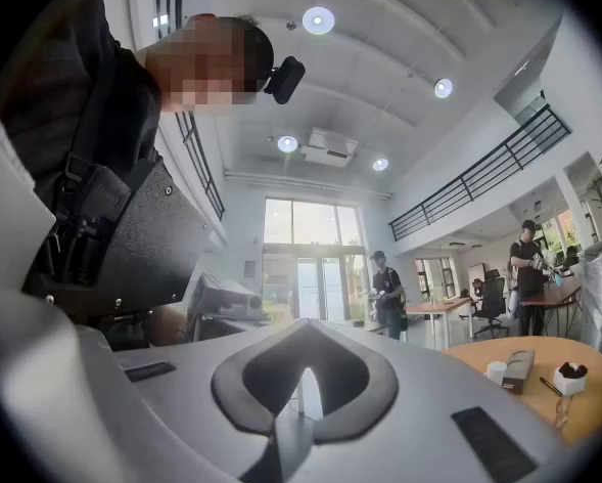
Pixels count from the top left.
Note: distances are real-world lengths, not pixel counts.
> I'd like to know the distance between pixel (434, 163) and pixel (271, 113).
Measured in 3D, the distance from pixel (434, 163) to pixel (271, 113) is 6.24 metres.
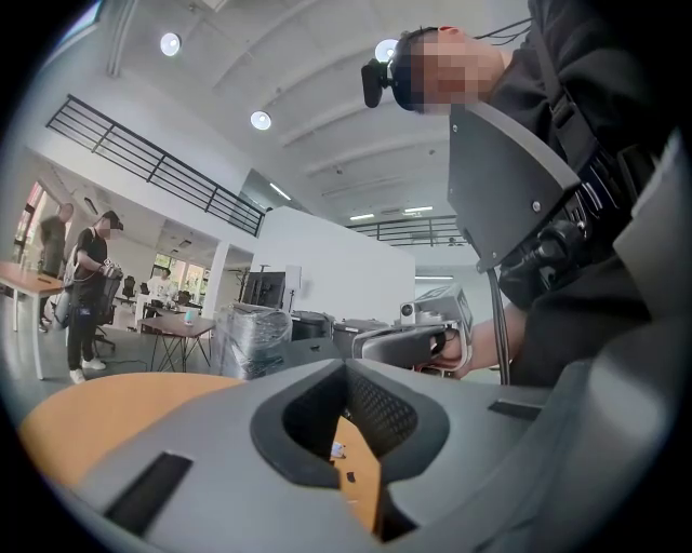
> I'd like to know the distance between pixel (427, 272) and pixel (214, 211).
Measured in 3D, the distance from pixel (427, 272) to pixel (214, 211) is 7.09 metres.
